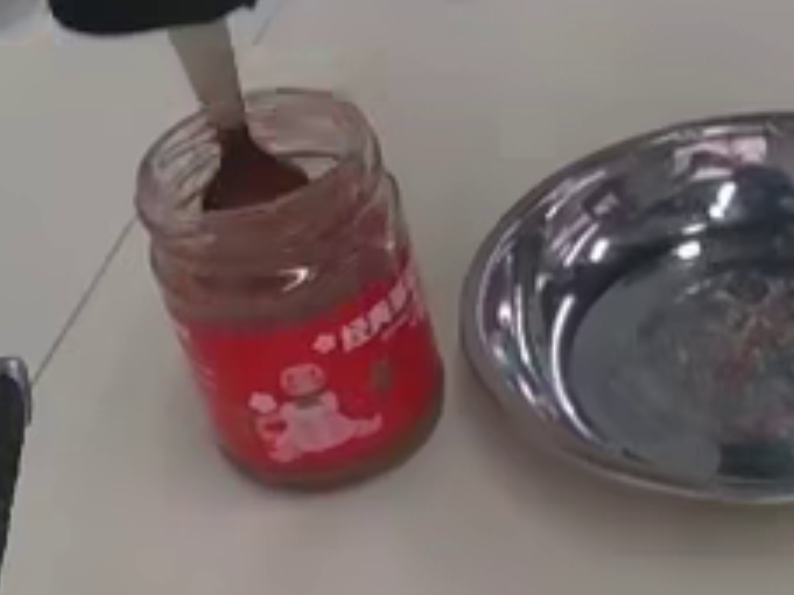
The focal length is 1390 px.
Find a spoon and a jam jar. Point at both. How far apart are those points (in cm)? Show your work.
Spoon: at (215, 106), depth ≈ 29.7 cm
Jam jar: at (299, 309), depth ≈ 29.0 cm
Difference in the image plane ≈ 4.7 cm
Depth difference = 29.7 − 29.0 = 0.7 cm
Straight-line distance = √(difference in the image plane² + depth difference²) = √(4.7² + 0.7²) = 4.8 cm
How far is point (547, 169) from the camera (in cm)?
41.1
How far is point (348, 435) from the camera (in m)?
0.31
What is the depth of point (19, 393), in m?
0.10
